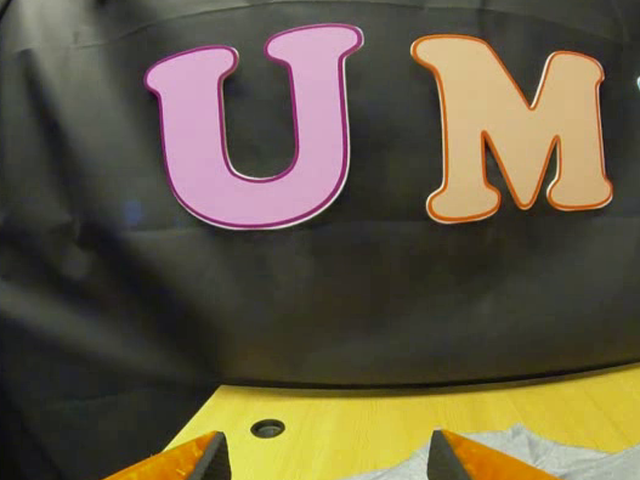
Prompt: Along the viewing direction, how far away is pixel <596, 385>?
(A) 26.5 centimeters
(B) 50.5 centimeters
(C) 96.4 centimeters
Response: (B) 50.5 centimeters

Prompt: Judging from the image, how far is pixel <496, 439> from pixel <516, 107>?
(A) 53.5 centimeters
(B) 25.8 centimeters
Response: (A) 53.5 centimeters

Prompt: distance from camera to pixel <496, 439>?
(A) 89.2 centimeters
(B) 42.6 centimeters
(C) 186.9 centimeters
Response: (B) 42.6 centimeters

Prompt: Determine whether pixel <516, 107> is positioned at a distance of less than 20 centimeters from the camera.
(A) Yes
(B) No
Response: (B) No

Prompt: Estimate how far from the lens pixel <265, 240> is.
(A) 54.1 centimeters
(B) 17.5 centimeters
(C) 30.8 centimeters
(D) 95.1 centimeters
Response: (A) 54.1 centimeters

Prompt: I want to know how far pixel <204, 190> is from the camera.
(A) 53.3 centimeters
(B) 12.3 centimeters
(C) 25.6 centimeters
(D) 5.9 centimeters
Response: (A) 53.3 centimeters

